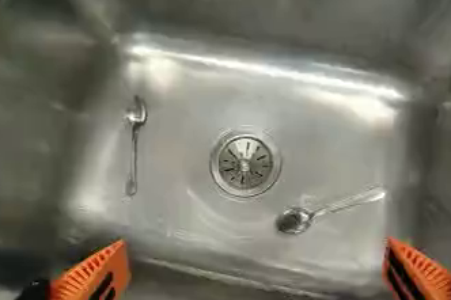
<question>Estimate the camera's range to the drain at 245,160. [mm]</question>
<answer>Depth: 506 mm.</answer>
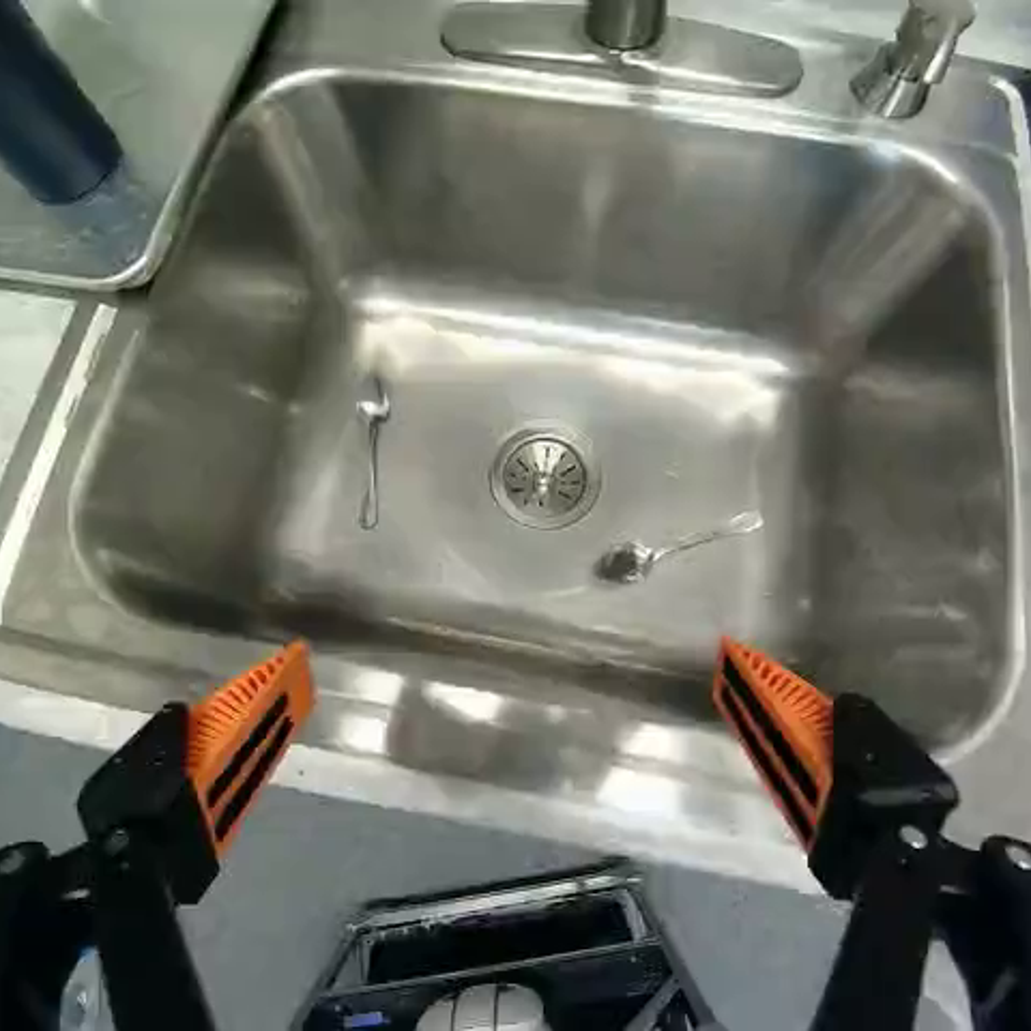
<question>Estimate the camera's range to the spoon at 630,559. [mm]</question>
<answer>Depth: 489 mm.</answer>
